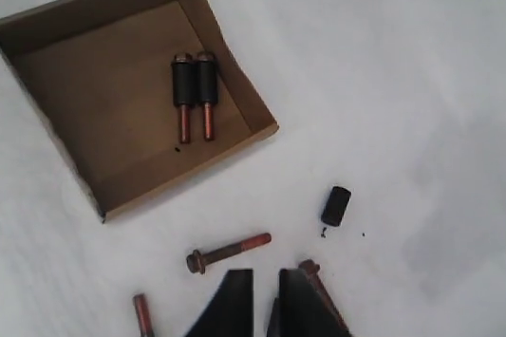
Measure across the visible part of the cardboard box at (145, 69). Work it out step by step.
Real size ≈ 15.5 cm
Opposite edges: (50, 124), (219, 28)
Size in the image = √((219 − 50)² + (124 − 28)²) = 194 px
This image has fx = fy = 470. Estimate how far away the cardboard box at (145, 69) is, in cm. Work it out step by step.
Distance from the camera = focal length × real size ÷ size in the image = 470 × 15.5 ÷ 194 = 37.6 cm
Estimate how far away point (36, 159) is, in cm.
36.5
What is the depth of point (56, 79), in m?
0.375
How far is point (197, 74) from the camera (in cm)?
39.8
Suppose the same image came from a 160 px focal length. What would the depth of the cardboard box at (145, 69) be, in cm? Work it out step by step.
Distance from the camera = focal length × real size ÷ size in the image = 160 × 15.5 ÷ 194 = 12.8 cm
